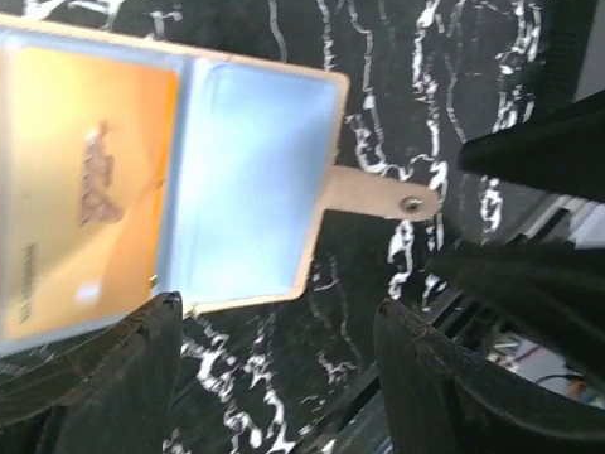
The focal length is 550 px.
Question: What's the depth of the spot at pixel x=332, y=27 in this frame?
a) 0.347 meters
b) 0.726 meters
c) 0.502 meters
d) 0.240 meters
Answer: d)

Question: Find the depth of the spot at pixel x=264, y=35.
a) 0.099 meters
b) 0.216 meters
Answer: b)

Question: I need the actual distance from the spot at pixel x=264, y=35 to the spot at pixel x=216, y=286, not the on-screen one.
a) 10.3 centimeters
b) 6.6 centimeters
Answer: a)

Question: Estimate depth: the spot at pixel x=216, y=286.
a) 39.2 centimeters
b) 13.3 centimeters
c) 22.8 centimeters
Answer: c)

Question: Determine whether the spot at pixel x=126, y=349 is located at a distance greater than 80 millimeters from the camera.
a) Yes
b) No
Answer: a)

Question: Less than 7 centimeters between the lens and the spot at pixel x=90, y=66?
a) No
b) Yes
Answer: a)

